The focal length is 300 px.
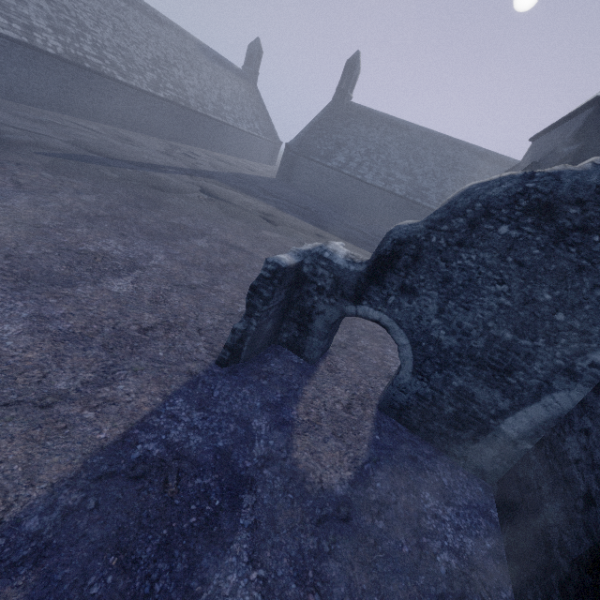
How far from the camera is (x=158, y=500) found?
272 cm

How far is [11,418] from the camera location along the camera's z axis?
287 cm

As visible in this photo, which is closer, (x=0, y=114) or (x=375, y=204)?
(x=0, y=114)

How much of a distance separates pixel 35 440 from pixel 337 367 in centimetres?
418

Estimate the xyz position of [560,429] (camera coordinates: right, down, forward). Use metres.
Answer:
(3.19, 1.59, 3.67)

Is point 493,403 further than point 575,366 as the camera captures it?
Yes

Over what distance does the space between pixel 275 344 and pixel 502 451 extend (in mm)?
3732

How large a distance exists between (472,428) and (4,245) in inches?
317

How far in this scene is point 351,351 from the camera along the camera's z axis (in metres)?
6.18

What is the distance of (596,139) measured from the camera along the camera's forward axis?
31.2 ft

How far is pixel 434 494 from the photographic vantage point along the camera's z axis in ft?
12.6

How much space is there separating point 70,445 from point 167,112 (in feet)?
94.7

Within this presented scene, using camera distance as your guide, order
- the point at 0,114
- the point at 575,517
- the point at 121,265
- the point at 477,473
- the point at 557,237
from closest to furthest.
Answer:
the point at 575,517
the point at 557,237
the point at 477,473
the point at 121,265
the point at 0,114

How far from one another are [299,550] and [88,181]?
36.7 feet

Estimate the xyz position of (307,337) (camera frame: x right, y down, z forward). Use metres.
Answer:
(0.12, 0.66, 5.21)

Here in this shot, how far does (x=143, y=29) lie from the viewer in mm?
24328

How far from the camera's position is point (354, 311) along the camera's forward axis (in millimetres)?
4691

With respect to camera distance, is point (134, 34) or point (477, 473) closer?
point (477, 473)

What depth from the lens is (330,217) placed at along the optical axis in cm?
2064

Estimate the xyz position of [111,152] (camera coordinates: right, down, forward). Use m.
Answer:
(-8.82, -6.89, 14.00)

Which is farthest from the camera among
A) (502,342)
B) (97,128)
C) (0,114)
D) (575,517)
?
(97,128)

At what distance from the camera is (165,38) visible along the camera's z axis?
26375mm

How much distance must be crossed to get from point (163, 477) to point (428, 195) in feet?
90.1
